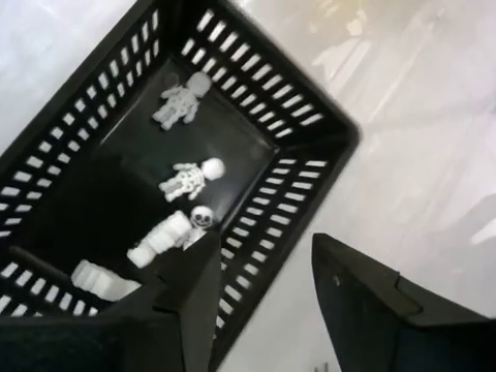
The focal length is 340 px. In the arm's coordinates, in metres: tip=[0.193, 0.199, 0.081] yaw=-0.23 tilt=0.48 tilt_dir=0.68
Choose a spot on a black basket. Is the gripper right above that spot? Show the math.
Black basket: at (38, 196)
Spot straight below the gripper: (214, 227)
Offset right in the image ≈ -0.083 m
Offset up in the image ≈ 0.017 m
Image right, in the arm's axes = (cos(yaw), sin(yaw)) = (cos(-0.23), sin(-0.23)) = (0.974, -0.228)
Image up, in the arm's axes = (-sin(yaw), cos(yaw)) = (0.228, 0.974)
Move = offset right · image right + offset up · image up = -0.083 · (0.974, -0.228) + 0.017 · (0.228, 0.974) = (-0.077, 0.035) m
Target = tip + move = (0.193, 0.199) + (-0.077, 0.035) = (0.116, 0.234) m
Distance to move = √((-0.077)² + 0.035²) = 0.085 m
Lined up (within 0.02 m)? 0.085 ≥ 0.02, so no
